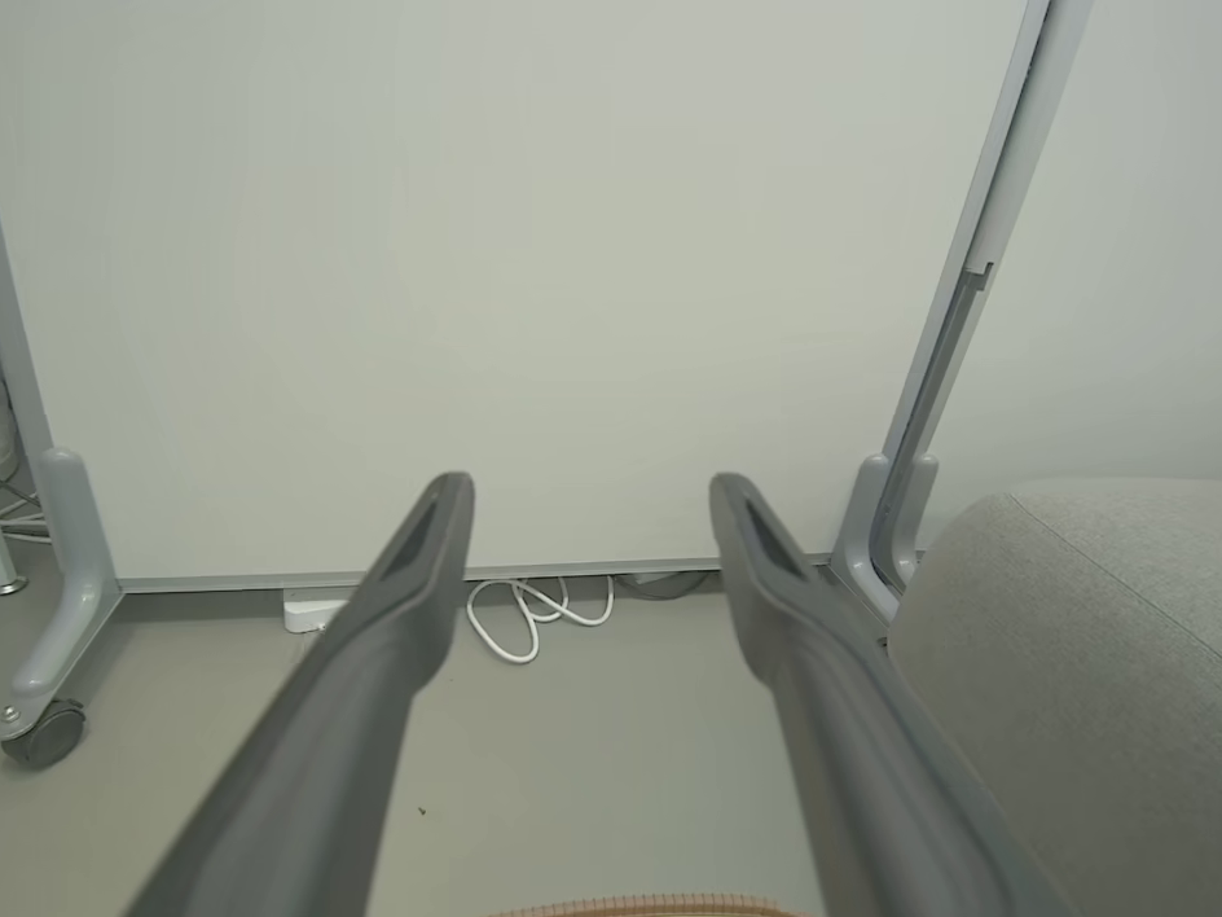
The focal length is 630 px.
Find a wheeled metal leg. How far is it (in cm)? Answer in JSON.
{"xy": [36, 723], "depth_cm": 55.6}
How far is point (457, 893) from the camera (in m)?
0.520
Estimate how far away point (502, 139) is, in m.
0.581
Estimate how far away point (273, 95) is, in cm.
52.9
